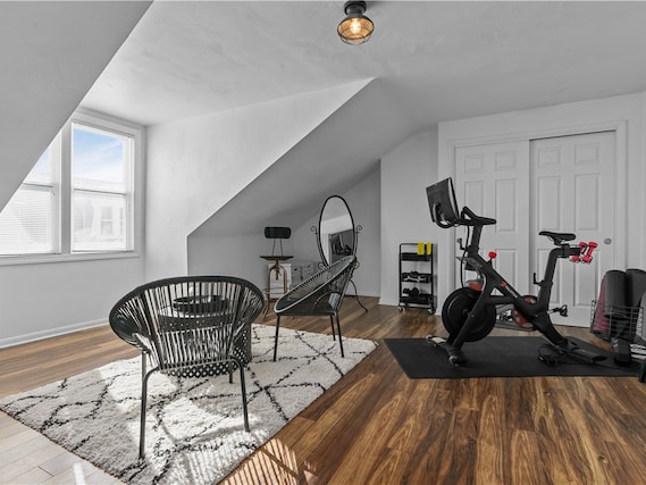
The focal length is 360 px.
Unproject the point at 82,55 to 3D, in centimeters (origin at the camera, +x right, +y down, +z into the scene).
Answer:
(-132, -103, 196)

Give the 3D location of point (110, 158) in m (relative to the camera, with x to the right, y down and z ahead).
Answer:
(-2.48, -0.98, 4.17)

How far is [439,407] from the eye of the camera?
2084 millimetres

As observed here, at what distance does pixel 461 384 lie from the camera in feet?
7.88

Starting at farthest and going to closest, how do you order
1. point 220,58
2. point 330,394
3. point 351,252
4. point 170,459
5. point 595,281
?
point 351,252
point 595,281
point 220,58
point 330,394
point 170,459

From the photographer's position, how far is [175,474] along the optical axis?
4.75ft

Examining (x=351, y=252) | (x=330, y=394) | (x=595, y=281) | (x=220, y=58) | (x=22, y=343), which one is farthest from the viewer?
(x=351, y=252)

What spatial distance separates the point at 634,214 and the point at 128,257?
18.2ft

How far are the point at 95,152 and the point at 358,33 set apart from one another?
3296mm

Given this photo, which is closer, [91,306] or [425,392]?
[425,392]

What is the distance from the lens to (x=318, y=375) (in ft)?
8.09

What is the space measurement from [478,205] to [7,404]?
4.55 meters

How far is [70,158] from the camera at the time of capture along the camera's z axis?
145 inches

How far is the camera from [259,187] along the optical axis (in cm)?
409

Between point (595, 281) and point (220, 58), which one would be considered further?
point (595, 281)

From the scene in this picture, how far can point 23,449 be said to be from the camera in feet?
5.38

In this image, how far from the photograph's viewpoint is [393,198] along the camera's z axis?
5.02m

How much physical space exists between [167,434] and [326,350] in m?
1.49

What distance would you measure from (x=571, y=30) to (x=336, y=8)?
5.35ft

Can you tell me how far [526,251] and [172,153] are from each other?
433 cm

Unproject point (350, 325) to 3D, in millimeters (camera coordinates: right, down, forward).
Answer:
(298, 912, 3959)

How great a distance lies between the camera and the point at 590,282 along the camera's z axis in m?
3.87

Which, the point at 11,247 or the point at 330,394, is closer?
the point at 330,394
